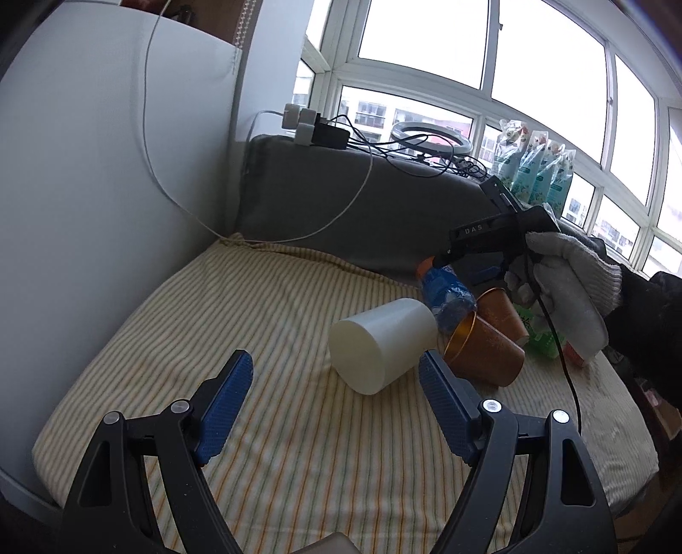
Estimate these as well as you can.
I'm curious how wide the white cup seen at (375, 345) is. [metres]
about 0.067 metres
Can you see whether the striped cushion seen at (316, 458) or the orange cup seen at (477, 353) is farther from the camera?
the orange cup
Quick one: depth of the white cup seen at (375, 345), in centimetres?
about 20.6 centimetres
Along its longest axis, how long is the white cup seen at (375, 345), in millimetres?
about 113 millimetres
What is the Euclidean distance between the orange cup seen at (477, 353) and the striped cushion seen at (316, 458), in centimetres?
about 19.1 centimetres
